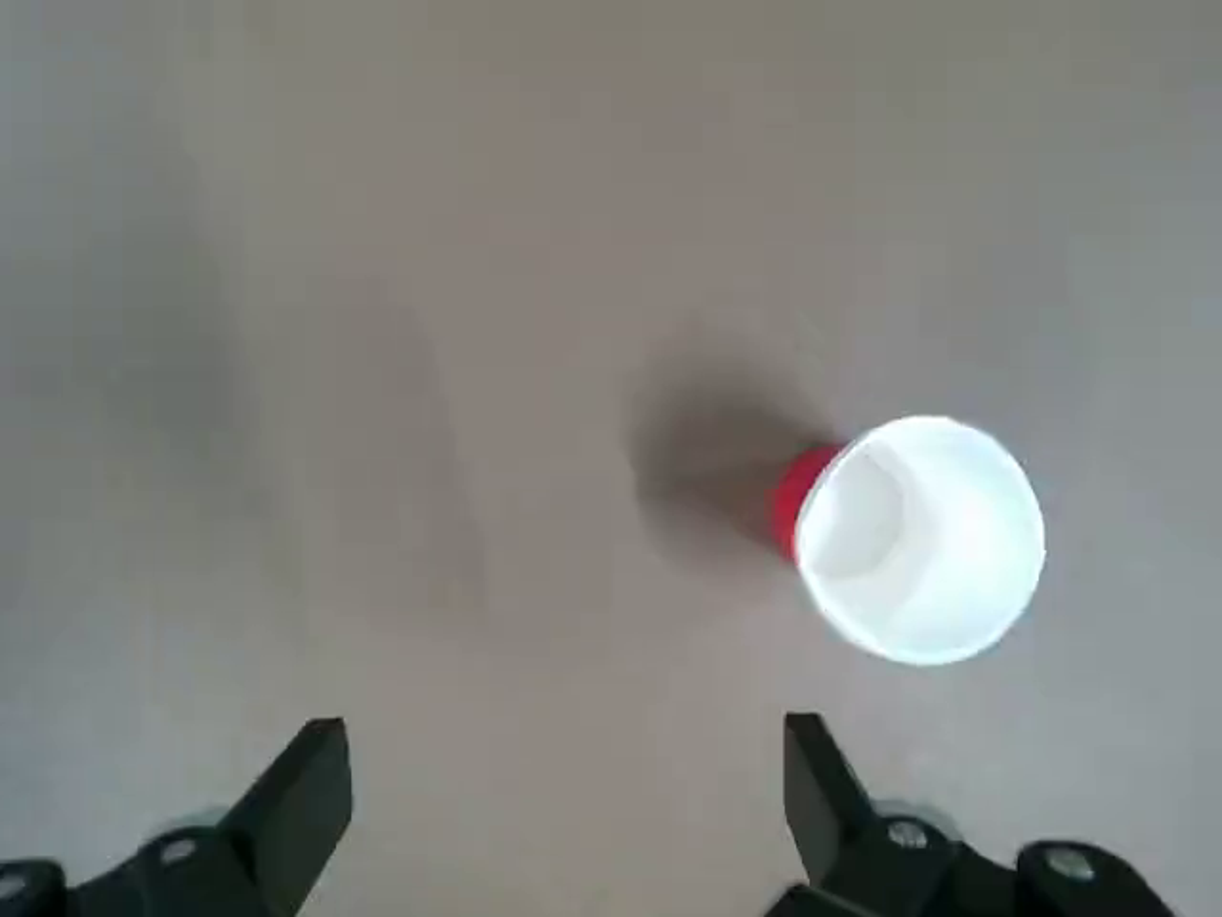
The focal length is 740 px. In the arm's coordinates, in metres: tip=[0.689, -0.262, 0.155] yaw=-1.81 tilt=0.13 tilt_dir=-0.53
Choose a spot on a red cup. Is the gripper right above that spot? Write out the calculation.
Red cup: pixel (783, 514)
Where the gripper would land: (581, 600)
Offset right in the picture ~ 0.076 m
Offset up in the picture ~ 0.034 m
Picture right, in the arm's axes = (cos(yaw), sin(yaw)) = (cos(-1.81), sin(-1.81)) = (-0.237, -0.972)
Picture up, in the arm's axes = (-sin(yaw), cos(yaw)) = (0.972, -0.237)
Move = offset right * picture right + offset up * picture up = 0.076 * (-0.237, -0.972) + 0.034 * (0.972, -0.237) = (0.015, -0.082) m
Target = tip + move = (0.689, -0.262) + (0.015, -0.082) = (0.704, -0.344) m
Length of the move = sqrt(0.015**2 + (-0.082)**2) = 0.083 m
Lined up (within 0.02 m)? 0.083 >= 0.02, so no
